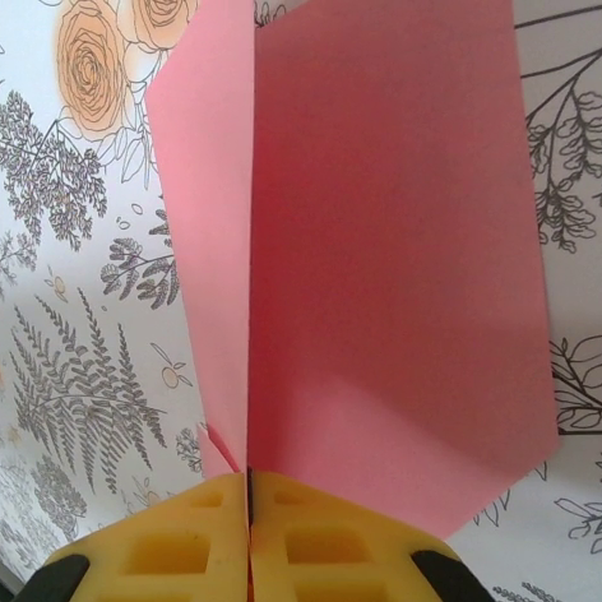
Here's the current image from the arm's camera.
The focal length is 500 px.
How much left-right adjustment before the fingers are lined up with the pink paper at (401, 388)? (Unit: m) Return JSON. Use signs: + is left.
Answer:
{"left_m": -0.034}
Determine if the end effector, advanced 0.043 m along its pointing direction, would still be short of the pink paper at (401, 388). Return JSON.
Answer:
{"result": false}
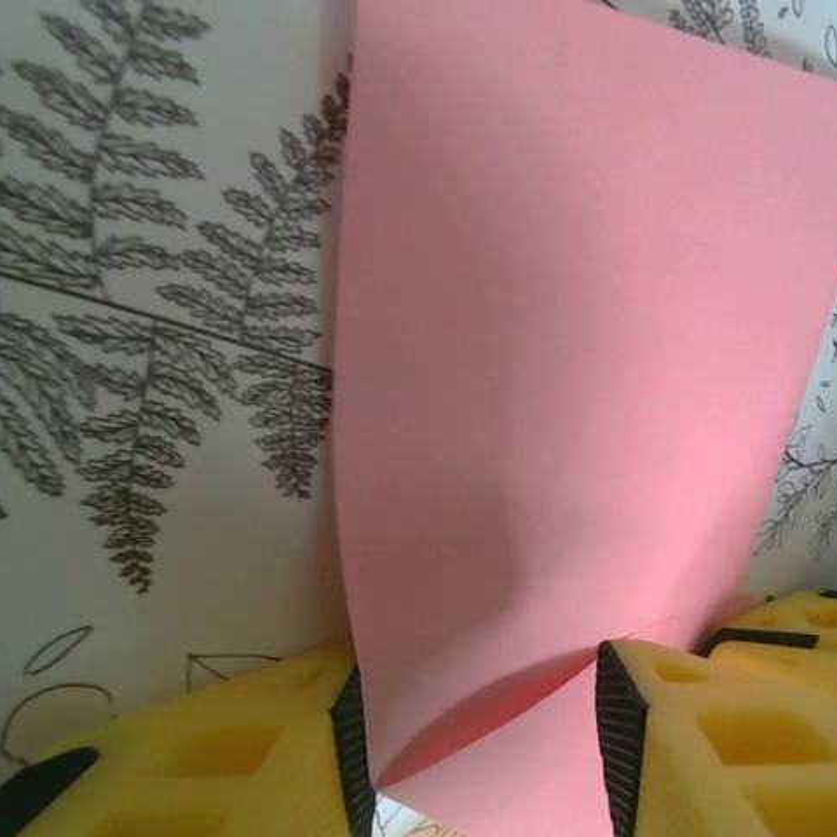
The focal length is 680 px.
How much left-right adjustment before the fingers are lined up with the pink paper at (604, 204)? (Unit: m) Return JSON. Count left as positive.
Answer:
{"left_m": -0.015}
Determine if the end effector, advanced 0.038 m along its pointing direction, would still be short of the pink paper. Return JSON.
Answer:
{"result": false}
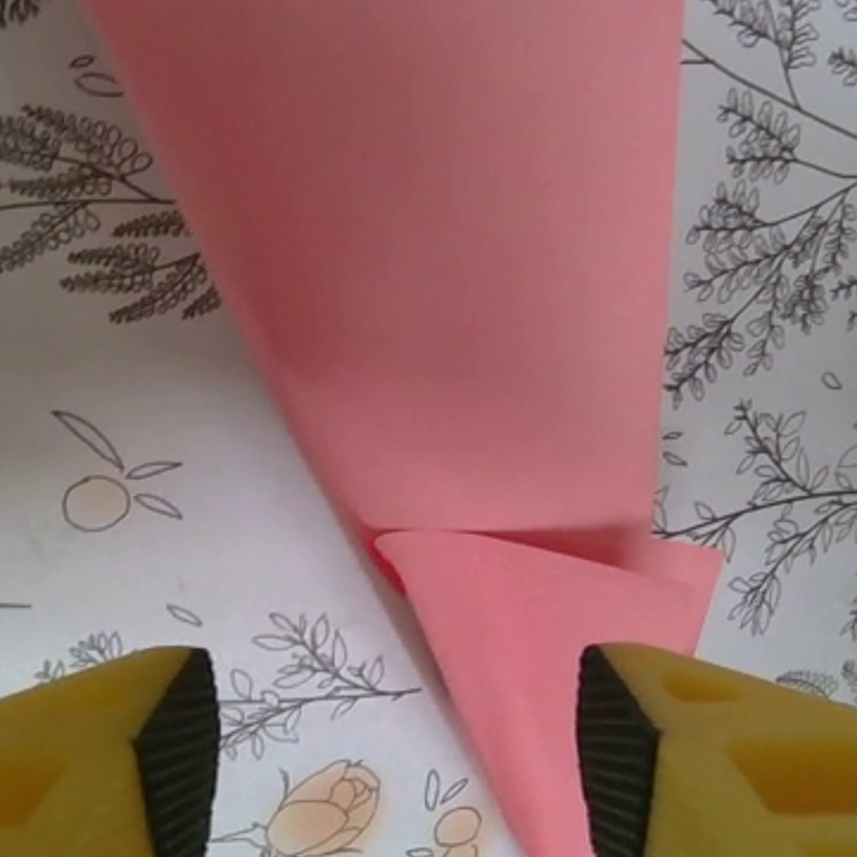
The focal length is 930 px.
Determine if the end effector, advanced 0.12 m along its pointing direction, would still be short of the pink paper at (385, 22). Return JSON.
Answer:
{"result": false}
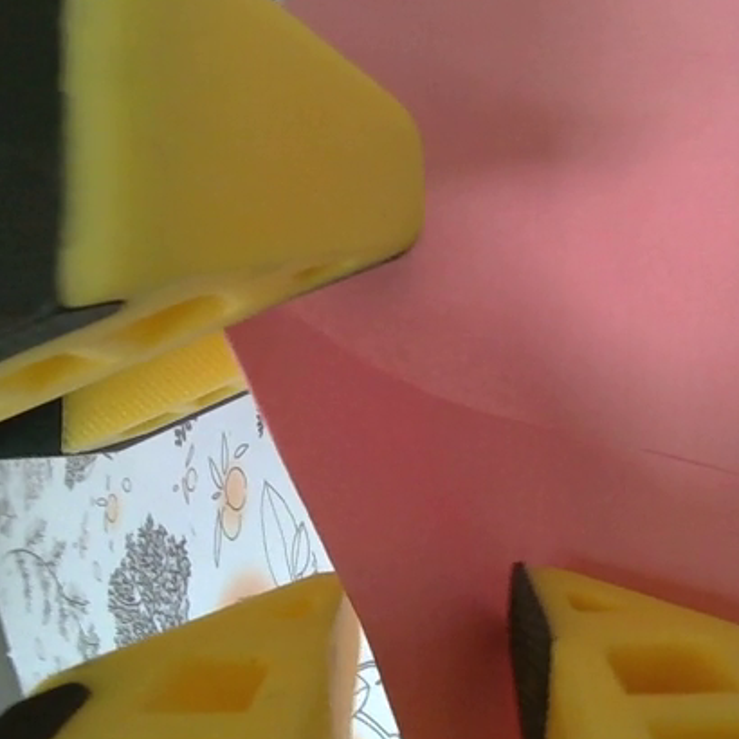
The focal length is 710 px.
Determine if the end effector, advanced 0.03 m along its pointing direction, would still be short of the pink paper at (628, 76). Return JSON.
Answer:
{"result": true}
